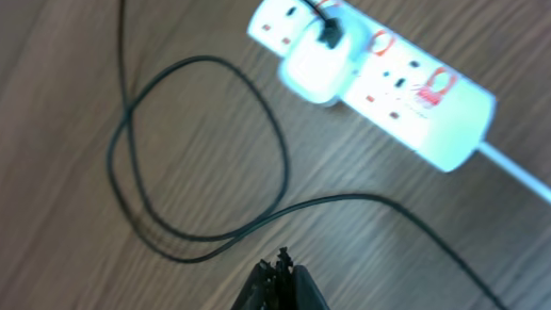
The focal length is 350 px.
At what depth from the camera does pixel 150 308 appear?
1.197ft

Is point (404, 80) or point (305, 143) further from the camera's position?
point (305, 143)

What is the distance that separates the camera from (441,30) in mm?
270

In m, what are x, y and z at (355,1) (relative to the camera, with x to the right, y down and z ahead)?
(0.069, -0.132, 0.293)

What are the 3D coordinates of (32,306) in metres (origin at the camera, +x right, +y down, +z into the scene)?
(-0.292, 0.182, 0.423)

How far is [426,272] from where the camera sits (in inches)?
10.83

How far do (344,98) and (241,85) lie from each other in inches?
4.18

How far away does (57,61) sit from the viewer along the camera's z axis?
409 millimetres

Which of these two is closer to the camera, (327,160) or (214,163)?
(327,160)

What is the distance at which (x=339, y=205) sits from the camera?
0.298m

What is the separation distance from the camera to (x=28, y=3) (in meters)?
0.419

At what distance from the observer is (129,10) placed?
37.3 centimetres

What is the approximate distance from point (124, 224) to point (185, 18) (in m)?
0.225

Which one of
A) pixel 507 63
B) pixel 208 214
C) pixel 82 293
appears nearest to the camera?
pixel 507 63

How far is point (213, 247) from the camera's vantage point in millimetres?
339

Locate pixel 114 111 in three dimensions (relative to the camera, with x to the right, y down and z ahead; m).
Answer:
(-0.174, -0.047, 0.380)

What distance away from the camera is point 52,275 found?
1.351ft

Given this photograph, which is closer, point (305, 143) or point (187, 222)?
point (305, 143)

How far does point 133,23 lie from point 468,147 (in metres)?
0.344

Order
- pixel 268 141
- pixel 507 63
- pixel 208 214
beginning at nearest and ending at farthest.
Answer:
pixel 507 63 → pixel 268 141 → pixel 208 214

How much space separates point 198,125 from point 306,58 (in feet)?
0.467

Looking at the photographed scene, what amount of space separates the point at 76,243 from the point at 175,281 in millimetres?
136

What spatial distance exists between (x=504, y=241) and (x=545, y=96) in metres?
0.113
